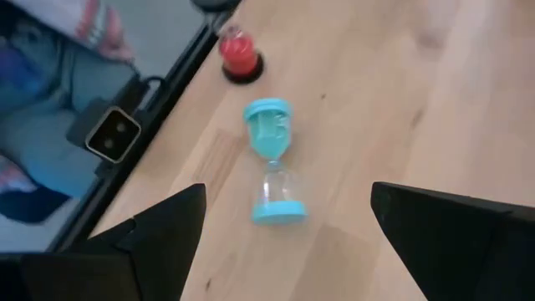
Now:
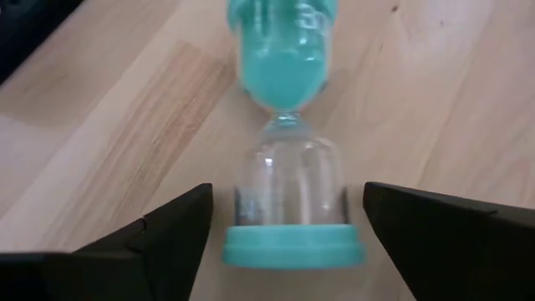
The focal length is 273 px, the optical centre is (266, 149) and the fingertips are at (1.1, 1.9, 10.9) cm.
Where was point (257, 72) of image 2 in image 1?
[258, 144]
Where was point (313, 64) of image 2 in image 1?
[281, 139]
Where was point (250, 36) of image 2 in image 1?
[255, 127]
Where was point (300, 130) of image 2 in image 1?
[278, 166]
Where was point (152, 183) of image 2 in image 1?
[212, 199]
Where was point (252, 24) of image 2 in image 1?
[256, 122]
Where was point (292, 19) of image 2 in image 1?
[272, 122]
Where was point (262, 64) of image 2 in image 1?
[260, 141]
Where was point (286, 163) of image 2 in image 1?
[271, 182]
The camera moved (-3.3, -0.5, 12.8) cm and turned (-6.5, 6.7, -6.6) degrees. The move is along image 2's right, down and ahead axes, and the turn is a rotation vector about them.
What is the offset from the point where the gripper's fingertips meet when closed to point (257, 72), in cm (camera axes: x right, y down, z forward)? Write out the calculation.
In image 1: (258, 144)
Lens distortion: small
Corrected for the turn = (258, 144) rotated by (6.5, -6.7, 6.6) degrees = (228, 110)
Shift in y = 110 − 72 = 38 px
Pixels from centre = 110 − 149 = -39 px
Depth = (focal length × move down − pixels from centre × move ahead) ÷ shift = (273 × (-0.5) − (-39) × 12.8) ÷ 38 = (-136.5 − (-499.2)) ÷ 38 = 362.7 ÷ 38 = 9.5 cm
Right of the camera = (x − centre x) × depth ÷ focal length = (257 − 266) × 9.5 ÷ 273 = -0.3 cm
Down from the camera = (y − centre y) × depth ÷ focal length = (72 − 149) × 9.5 ÷ 273 = -2.7 cm
Offset = (right, down, depth) − fingertips = (-0.3, -2.7, 9.5) − (1.1, 1.9, 10.9) = (-1.4, -4.6, -1.4) cm
Would closing now pinch that exact spot? no
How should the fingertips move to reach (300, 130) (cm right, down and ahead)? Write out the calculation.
In image 1: (278, 166)
Lens distortion: small
Corrected for the turn = (278, 166) rotated by (6.5, -6.7, 6.6) degrees = (246, 134)
Shift in x = 246 − 300 = -54 px
Pixels from centre = 246 − 266 = -20 px
Depth = (focal length × move right − pixels from centre × move ahead) ÷ shift = (273 × (-3.3) − (-20) × 12.8) ÷ (-54) = (-900.9 − (-256)) ÷ (-54) = -644.9 ÷ (-54) = 11.9 cm
Right of the camera = (x − centre x) × depth ÷ focal length = (300 − 266) × 11.9 ÷ 273 = 1.5 cm
Down from the camera = (y − centre y) × depth ÷ focal length = (130 − 149) × 11.9 ÷ 273 = -0.8 cm
Offset = (right, down, depth) − fingertips = (1.5, -0.8, 11.9) − (1.1, 1.9, 10.9) = (0.4, -2.7, 1.0) cm
Would closing now pinch that exact spot? no
